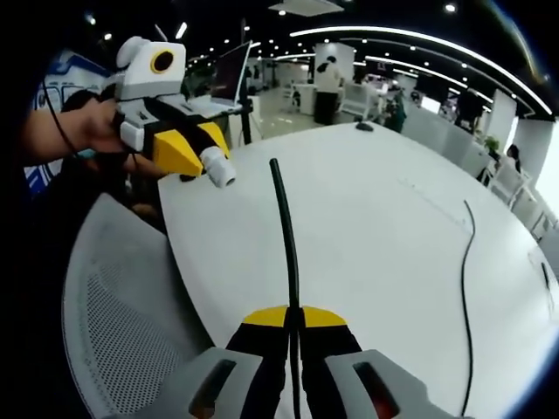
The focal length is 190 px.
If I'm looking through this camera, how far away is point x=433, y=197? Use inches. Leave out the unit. 16.8
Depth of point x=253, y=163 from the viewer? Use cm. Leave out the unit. 52.2
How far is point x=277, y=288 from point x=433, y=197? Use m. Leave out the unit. 0.512
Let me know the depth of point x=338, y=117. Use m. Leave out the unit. 3.037
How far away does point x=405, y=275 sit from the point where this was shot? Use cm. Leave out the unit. 25.7
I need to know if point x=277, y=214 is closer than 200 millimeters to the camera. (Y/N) N
